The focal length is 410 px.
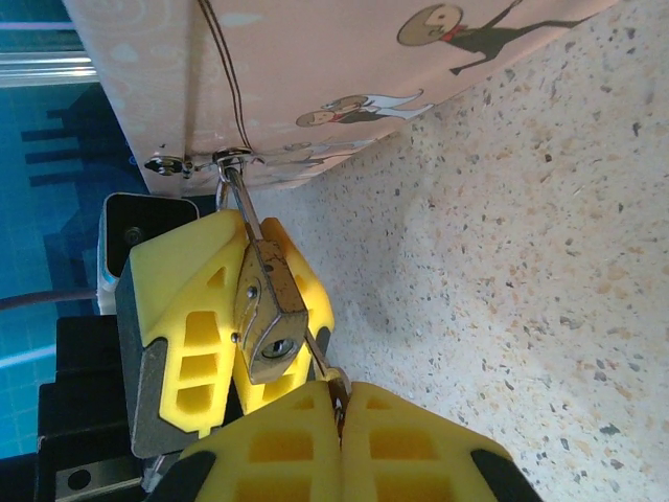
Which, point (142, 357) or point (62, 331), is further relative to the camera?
point (62, 331)

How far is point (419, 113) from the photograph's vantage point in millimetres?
141

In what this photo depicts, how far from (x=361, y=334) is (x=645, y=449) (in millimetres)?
162

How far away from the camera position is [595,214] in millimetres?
96

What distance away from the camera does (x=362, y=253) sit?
222 millimetres

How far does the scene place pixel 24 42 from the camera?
0.69 meters

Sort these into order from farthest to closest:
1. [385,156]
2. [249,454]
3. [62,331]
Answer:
1. [385,156]
2. [62,331]
3. [249,454]

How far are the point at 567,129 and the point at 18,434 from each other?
81.1 cm

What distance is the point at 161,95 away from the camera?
0.08 meters

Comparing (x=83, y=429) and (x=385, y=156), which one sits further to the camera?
(x=385, y=156)

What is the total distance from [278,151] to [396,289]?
0.284 ft

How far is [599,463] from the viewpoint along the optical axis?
0.360 feet

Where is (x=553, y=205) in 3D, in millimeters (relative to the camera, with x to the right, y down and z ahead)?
(57, -13, 106)

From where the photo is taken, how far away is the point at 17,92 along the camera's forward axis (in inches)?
28.51

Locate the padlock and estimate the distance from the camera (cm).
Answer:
[268, 309], 9.6 cm

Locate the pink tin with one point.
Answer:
[314, 63]

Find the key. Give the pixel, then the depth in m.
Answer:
(335, 382), 0.090 m

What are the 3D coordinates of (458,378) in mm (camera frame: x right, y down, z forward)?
(49, 49, 163)

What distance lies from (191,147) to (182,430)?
8.4 cm

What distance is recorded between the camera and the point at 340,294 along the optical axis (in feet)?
0.88
